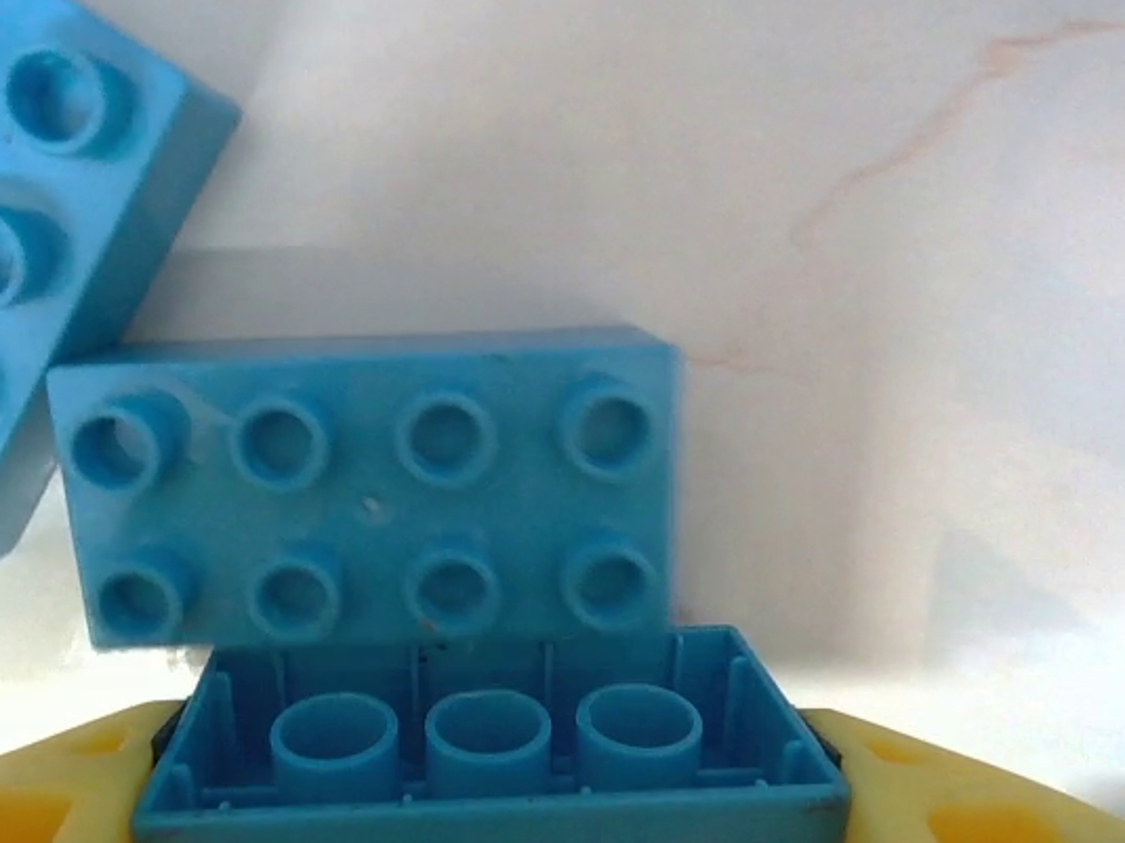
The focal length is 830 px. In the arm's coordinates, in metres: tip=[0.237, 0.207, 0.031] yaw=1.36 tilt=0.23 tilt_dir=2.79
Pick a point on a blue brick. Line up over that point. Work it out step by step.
Blue brick: pixel (486, 770)
Going straight down, the gripper lands at: (493, 760)
Gap right in the image ≈ -0.001 m
Gap up in the image ≈ 0.010 m
Image right, in the arm's axes = (cos(yaw), sin(yaw)) = (cos(1.36), sin(1.36)) = (0.209, 0.978)
Image up, in the arm's axes = (-sin(yaw), cos(yaw)) = (-0.978, 0.209)
Move = gap right * image right + gap up * image up = -0.001 * (0.209, 0.978) + 0.010 * (-0.978, 0.209) = (-0.010, 0.001) m
Target = tip + move = (0.237, 0.207) + (-0.010, 0.001) = (0.227, 0.208) m
Distance to move = sqrt((-0.010)^2 + 0.001^2) = 0.010 m
Lined up before moving (within 0.02 m)? 0.010 < 0.02, so yes
